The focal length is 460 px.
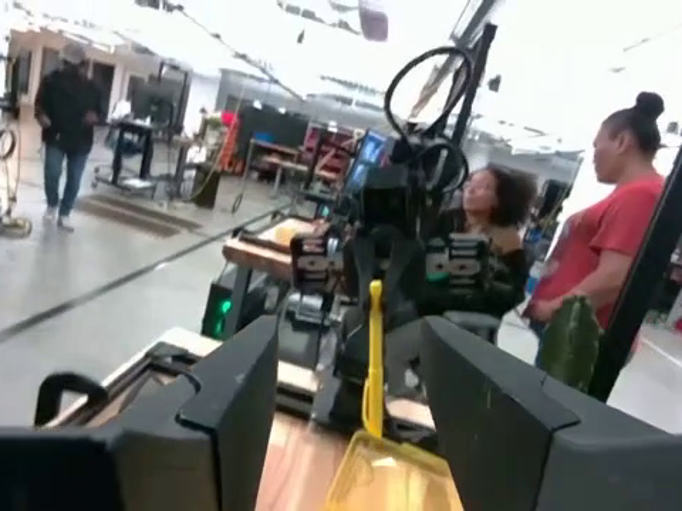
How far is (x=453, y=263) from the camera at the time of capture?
439 millimetres

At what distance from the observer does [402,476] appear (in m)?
0.704

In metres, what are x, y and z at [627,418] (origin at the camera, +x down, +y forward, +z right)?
(0.022, 0.064, 0.039)

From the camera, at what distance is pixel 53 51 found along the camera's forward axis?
4.724m

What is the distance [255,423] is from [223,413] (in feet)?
0.060

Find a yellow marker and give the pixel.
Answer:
[375, 354]

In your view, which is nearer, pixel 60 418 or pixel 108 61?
pixel 60 418

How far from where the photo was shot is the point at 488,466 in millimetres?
76

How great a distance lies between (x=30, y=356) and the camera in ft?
7.236

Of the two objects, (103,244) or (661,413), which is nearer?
(661,413)

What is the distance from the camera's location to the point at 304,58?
17.306ft

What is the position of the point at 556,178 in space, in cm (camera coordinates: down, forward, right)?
(-84.8, 516.8, 235.4)

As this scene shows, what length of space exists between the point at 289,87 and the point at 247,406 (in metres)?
5.692

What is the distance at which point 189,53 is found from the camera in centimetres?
533.5

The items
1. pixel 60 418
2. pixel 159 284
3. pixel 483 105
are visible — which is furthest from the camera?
pixel 483 105

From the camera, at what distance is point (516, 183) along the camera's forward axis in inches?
18.90

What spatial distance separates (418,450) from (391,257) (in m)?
0.459

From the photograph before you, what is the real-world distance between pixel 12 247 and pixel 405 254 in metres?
3.966
